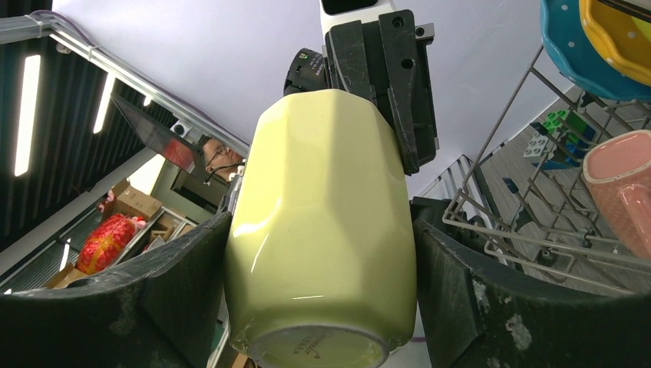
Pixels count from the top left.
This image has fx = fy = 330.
(1) What's the distance between the point at column 484, row 37 and the point at column 21, row 146?
A) 6.7 m
B) 3.1 m
Solution: B
